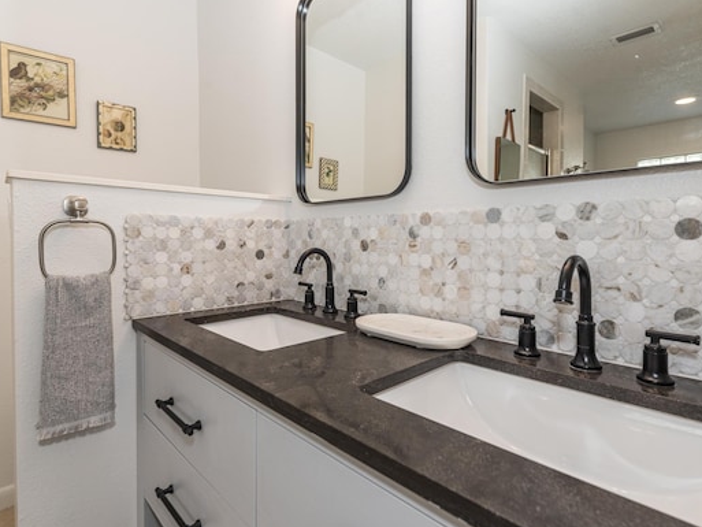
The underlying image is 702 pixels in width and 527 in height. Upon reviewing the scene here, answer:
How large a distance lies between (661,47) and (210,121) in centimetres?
186

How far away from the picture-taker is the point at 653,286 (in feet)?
2.31

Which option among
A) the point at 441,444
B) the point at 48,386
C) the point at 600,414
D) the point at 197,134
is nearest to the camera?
the point at 441,444

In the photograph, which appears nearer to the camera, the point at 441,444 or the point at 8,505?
the point at 441,444

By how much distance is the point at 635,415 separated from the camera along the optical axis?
0.61m

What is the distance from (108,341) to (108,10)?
1669mm

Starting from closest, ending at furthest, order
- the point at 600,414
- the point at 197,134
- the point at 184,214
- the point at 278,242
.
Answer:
the point at 600,414, the point at 184,214, the point at 278,242, the point at 197,134

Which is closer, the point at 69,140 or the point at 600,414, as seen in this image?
the point at 600,414

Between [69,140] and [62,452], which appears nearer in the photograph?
[62,452]

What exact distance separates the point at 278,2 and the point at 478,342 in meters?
1.50

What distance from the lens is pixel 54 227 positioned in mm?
984

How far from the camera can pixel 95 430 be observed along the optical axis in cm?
107

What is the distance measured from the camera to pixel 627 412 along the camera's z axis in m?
0.62

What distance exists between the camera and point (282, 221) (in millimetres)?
1496

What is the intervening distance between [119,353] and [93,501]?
0.42 metres

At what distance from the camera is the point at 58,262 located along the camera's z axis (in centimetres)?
99

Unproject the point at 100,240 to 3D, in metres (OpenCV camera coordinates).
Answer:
(-0.70, -0.07, 1.06)

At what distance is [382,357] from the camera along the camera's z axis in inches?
31.2

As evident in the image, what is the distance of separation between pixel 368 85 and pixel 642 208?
82 centimetres

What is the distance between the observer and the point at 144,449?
1.10 m

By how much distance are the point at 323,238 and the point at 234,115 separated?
90 cm

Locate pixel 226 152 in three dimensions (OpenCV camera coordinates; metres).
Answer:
(-0.61, -0.54, 1.88)

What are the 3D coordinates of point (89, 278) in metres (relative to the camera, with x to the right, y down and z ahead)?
(-0.69, 0.04, 1.00)
